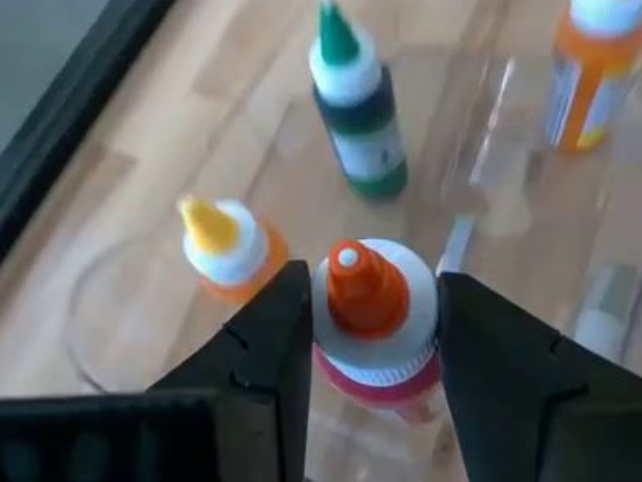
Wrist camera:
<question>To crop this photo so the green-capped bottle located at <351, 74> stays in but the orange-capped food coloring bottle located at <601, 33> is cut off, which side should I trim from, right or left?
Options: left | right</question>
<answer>right</answer>
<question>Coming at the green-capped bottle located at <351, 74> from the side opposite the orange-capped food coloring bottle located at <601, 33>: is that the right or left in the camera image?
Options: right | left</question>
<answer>left</answer>
